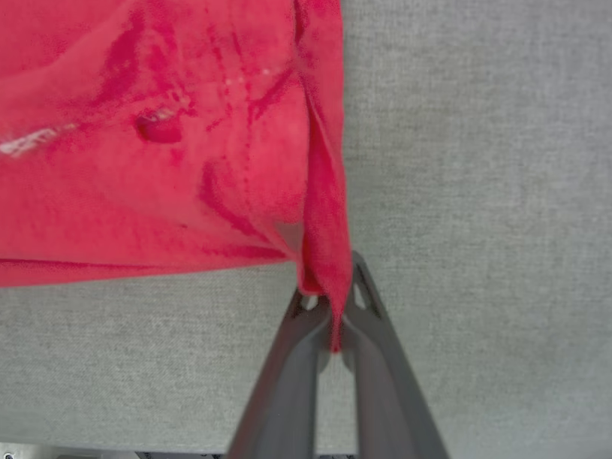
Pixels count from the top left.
1. Compute the norm of the vector from the cushion at (564, 198) to the surface at (147, 271). Report lengths in centimeters.
Estimated: 15.9 cm.
2. What's the camera's distance to the cushion at (564, 198) in centimeters?
It's about 13.2 cm away.
3. Compute the norm of the vector from the surface at (18, 46) to the surface at (143, 279). Report lengths in centimeters.
My estimate is 9.1 cm.
4. Using depth, how far is the surface at (574, 270) from the surface at (532, 300) in centimeters?
roughly 2.0 cm
5. Please give distance of the surface at (417, 37) from the surface at (25, 380). Report lengths in centimeters.
It comes to 20.2 cm.
6. Camera distance of the surface at (532, 300) in centimeters?
About 13.8 cm.
